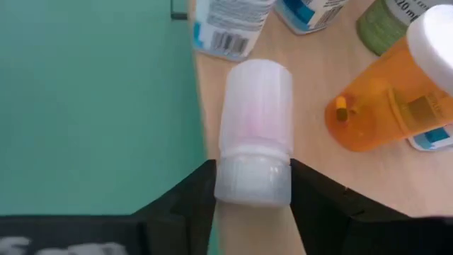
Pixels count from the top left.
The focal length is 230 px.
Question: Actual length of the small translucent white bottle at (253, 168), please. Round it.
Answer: about 6 cm

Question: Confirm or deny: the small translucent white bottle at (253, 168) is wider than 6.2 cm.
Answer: nope

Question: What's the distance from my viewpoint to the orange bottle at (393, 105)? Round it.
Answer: about 10 cm

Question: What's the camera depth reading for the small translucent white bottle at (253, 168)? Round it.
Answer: about 9 cm

